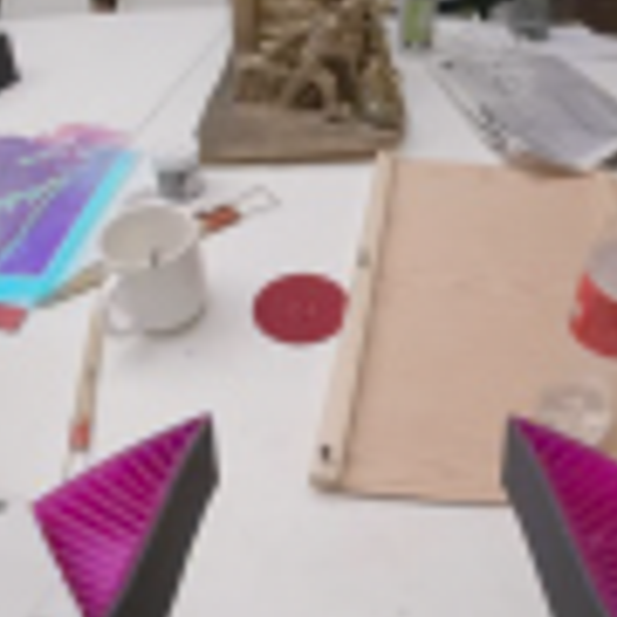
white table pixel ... x=318, y=538
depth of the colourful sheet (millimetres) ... 620
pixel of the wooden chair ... Can't see any wooden chair
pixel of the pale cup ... x=161, y=263
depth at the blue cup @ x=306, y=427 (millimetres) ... Not found
